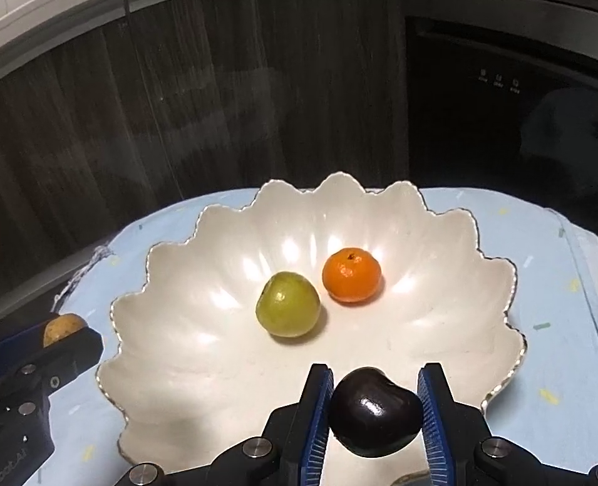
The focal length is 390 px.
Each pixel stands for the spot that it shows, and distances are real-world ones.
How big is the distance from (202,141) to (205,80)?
0.308 feet

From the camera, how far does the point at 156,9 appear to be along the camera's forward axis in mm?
428

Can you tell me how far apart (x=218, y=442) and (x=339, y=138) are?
54.1cm

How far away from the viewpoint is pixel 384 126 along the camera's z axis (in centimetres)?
67.3

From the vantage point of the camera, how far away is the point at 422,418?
0.102m

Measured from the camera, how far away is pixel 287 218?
0.354 m

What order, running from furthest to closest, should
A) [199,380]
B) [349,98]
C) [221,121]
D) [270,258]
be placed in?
[349,98]
[221,121]
[270,258]
[199,380]

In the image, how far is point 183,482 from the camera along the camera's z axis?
0.222ft

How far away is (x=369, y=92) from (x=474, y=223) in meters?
0.441

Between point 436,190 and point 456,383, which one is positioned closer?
point 456,383

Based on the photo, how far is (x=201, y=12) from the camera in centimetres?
45.5

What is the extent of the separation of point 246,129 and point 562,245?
46.8cm

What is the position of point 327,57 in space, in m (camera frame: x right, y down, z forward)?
(0.034, -0.293, 0.563)

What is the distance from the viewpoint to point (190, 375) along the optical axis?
27.7 centimetres

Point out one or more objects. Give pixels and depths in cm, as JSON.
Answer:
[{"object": "fruit", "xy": [62, 329], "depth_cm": 16.0}, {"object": "dark purple plum", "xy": [376, 413], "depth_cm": 9.9}]

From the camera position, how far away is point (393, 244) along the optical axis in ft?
1.030

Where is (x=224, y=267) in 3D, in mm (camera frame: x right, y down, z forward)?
(-67, 21, 342)

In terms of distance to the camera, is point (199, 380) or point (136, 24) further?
point (136, 24)
